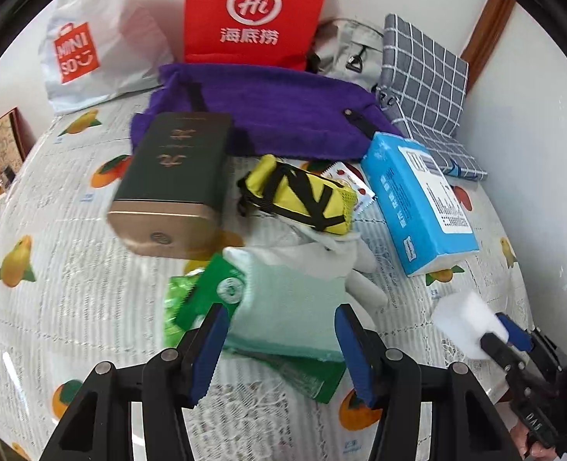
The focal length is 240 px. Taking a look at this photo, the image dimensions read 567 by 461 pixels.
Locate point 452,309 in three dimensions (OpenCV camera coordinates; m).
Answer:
(0.148, 0.065, 0.160)

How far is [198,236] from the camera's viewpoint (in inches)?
6.07

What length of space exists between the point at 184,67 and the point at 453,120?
0.564m

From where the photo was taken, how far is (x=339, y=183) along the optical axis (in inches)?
9.46

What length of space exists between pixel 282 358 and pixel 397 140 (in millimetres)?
257

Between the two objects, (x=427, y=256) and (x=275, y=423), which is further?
(x=427, y=256)

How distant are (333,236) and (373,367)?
0.456 feet

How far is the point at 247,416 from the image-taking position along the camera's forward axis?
0.129 m

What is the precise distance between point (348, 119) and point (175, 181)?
1.009ft

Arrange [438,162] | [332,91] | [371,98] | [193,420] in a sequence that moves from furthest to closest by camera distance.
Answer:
[332,91] > [371,98] > [438,162] > [193,420]

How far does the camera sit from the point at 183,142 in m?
0.165

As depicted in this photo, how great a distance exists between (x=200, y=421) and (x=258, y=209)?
188 mm

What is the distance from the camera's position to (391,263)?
224 mm

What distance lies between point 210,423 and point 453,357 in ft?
0.799

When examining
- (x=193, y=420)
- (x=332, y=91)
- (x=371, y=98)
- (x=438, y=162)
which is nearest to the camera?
(x=193, y=420)

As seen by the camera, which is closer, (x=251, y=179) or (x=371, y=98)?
(x=251, y=179)

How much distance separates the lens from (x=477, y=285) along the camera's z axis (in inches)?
9.32

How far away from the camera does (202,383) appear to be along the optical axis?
0.220 ft

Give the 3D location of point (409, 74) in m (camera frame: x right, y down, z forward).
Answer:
(0.232, -0.293, 0.324)

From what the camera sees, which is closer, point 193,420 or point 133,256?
point 193,420

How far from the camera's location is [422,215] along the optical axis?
191 mm

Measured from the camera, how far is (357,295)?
0.176m

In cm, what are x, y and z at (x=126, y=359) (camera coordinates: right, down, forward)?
(-11.8, 9.4, 12.9)
